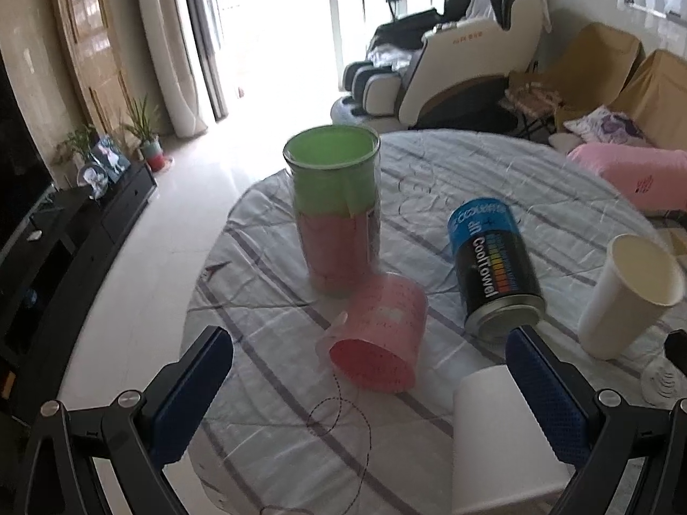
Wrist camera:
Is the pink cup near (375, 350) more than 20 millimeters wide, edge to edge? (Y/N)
Y.
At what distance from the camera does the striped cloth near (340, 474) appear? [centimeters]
Approx. 17.2 centimeters.
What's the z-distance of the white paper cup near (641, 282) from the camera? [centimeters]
Approx. 18.5 centimeters.
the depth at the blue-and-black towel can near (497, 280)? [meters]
Approx. 0.216 meters.
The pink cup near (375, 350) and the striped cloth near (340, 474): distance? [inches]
Approx. 3.6 inches.
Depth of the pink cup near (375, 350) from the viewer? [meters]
Approx. 0.186 meters.
